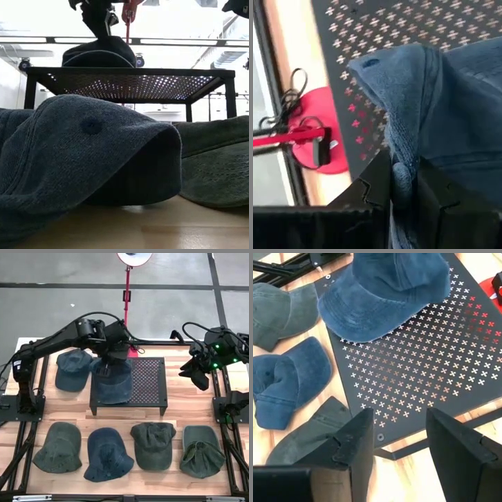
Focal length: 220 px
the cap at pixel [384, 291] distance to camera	30 centimeters.
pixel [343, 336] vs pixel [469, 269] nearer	Pixel [343, 336].
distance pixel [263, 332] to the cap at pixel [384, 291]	40 centimeters.
